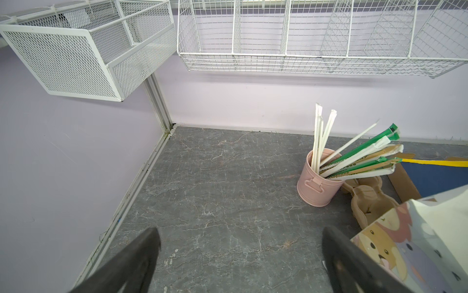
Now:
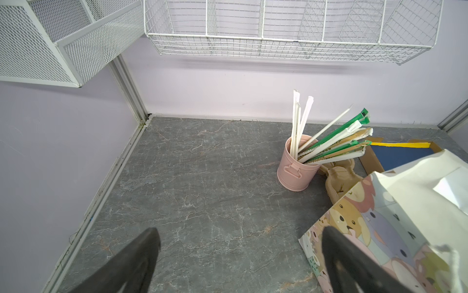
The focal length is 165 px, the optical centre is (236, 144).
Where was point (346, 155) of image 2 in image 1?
[373, 172]
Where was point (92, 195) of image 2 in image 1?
[121, 197]
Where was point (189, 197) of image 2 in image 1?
[209, 206]
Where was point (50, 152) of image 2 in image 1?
[90, 157]
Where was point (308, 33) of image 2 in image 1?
[331, 48]
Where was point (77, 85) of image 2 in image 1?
[119, 99]
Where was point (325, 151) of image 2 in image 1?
[349, 166]
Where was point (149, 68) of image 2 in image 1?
[176, 82]
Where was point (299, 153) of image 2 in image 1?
[321, 167]
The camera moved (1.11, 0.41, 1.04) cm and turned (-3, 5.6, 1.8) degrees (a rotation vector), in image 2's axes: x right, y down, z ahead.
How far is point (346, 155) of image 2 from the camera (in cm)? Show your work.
In image 1: (373, 172)
Lens distortion: small
Corrected for the turn = (373, 172) rotated by (3, -5.6, -1.8) degrees = (348, 158)
Shift in y = 158 - 155 = 3 px, too small to triangulate
Depth by eye ~ 31.1 cm
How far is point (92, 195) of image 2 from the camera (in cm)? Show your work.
In image 1: (121, 197)
Lens distortion: small
Corrected for the turn = (121, 197) rotated by (3, -5.6, -1.8) degrees = (99, 195)
Shift in x = 99 - 92 = 7 px, too small to triangulate
Depth by eye ~ 46.6 cm
